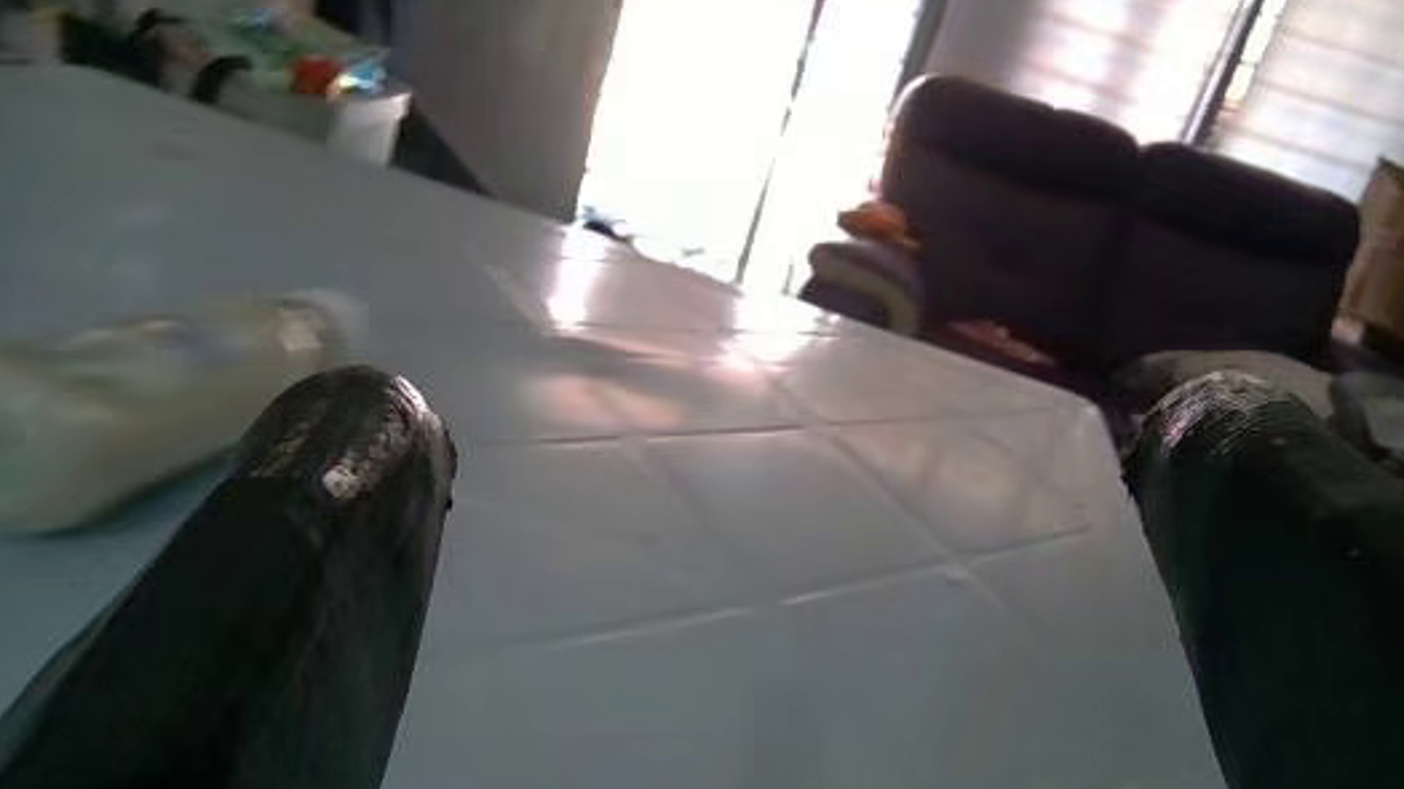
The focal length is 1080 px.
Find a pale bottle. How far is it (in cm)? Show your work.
Pixel: (97, 405)
Opposite edges: (124, 320), (151, 489)
Apparent span = sqrt((151 - 124)^2 + (489 - 320)^2) = 171 px
Physical span: about 4.3 cm
Distance from the camera = focal length * physical span / apparent span = 1080 * 4.3 / 171 = 27.2 cm
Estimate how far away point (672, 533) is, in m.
0.345
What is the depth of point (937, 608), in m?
0.344
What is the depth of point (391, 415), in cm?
8.7
